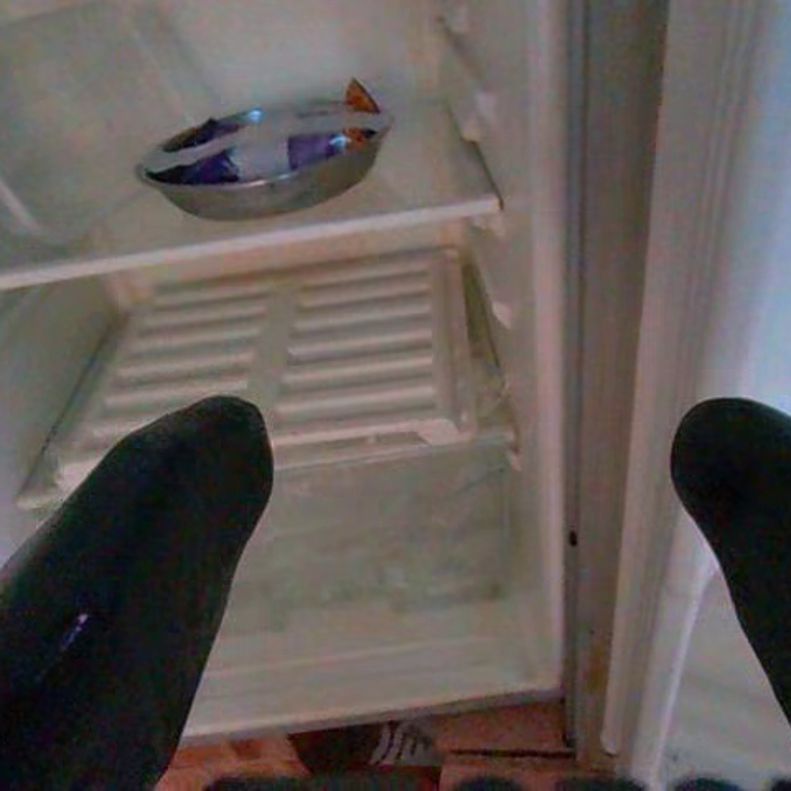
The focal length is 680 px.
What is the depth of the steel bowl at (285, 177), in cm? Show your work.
Real size ≈ 12.1 cm
Endpoints: (165, 195), (372, 165)
Size in pixels = sqrt((372 - 165)^2 + (195 - 165)^2) = 209 px
Depth = focal length * real size / size in pixels = 680 * 12.1 / 209 = 39.4 cm
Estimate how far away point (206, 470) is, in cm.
8.0
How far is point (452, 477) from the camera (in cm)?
53.0
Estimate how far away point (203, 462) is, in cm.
8.0
